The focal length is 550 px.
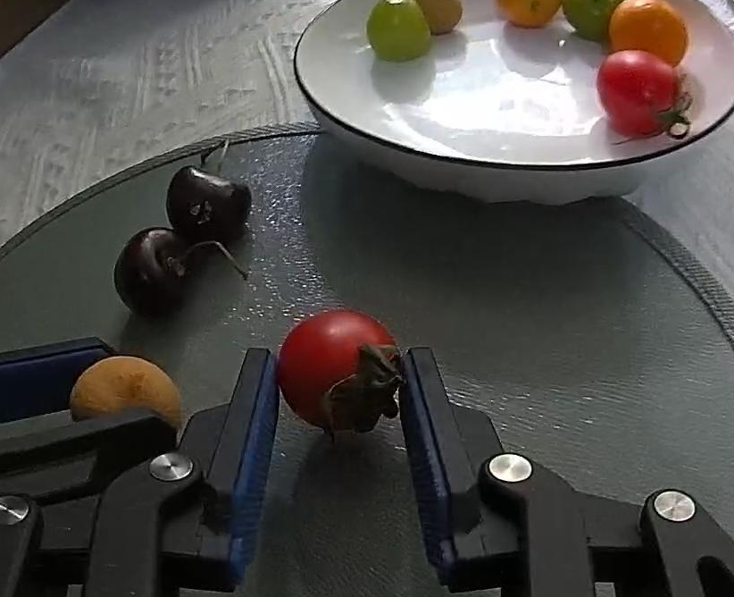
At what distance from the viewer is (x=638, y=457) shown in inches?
4.71

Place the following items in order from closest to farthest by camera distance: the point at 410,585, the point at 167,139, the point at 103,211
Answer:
the point at 410,585
the point at 103,211
the point at 167,139

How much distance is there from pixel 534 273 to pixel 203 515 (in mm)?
116

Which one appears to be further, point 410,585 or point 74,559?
point 410,585

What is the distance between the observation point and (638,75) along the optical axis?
155 millimetres

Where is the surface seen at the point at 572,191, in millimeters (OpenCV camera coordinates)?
(58, -28, 144)

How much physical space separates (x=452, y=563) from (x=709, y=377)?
0.314 ft

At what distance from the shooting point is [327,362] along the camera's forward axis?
0.12m

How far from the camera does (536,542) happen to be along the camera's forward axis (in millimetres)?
69

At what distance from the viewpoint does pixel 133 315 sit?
175mm

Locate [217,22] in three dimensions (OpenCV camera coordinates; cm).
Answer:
(-9.5, -17.3, 30.7)

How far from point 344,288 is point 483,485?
95mm

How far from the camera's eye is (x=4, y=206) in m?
0.23

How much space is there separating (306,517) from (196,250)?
95mm

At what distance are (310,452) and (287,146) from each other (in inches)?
5.08

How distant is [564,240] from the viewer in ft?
0.53

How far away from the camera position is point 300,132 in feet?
0.72

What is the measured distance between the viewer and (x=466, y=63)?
0.22 metres

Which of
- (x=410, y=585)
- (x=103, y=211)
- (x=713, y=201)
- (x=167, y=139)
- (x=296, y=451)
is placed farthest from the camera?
(x=167, y=139)

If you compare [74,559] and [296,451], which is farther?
[296,451]

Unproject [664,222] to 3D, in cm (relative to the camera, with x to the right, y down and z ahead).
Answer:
(9.7, -2.2, 15.9)

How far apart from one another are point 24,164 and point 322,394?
24.1 cm
